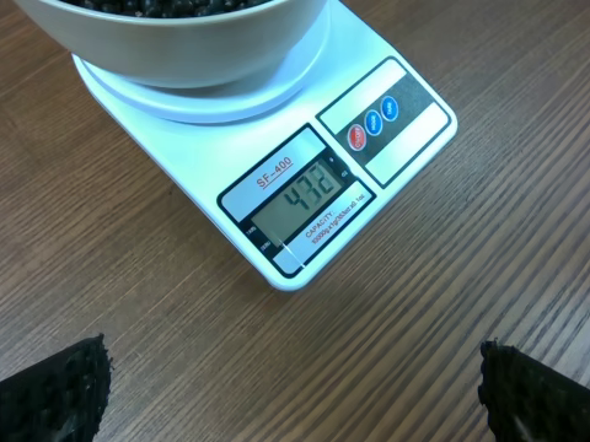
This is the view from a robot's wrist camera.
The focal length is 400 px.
The depth at point (75, 28) is 13.5 cm.
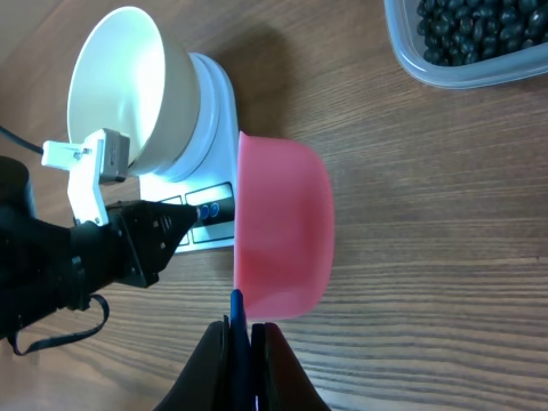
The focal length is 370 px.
The depth at point (313, 319) is 33.2 cm.
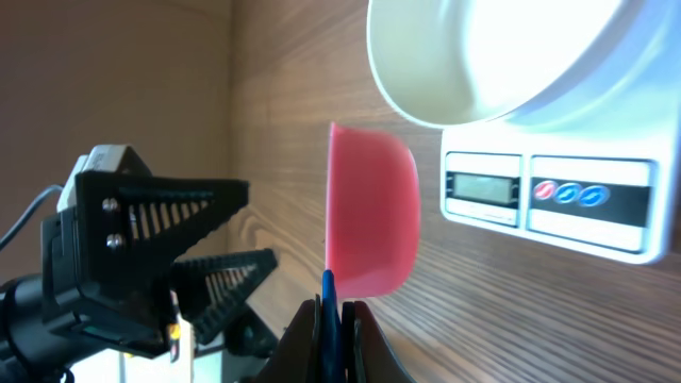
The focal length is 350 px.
The depth at point (480, 199) is 27.9 cm.
